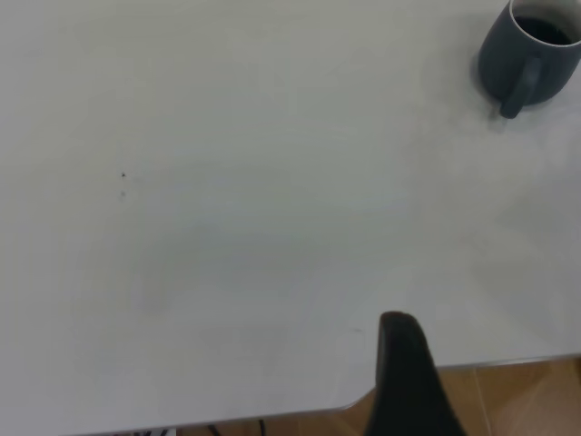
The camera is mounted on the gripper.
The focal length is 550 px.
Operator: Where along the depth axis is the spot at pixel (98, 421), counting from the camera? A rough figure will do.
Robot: 0.44 metres
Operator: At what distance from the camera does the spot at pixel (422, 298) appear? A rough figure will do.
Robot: 0.49 metres
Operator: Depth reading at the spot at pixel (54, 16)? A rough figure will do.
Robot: 0.62 metres
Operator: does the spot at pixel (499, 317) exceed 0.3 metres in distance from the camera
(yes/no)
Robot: Yes
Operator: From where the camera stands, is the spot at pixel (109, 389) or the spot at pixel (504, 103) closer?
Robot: The spot at pixel (109, 389)
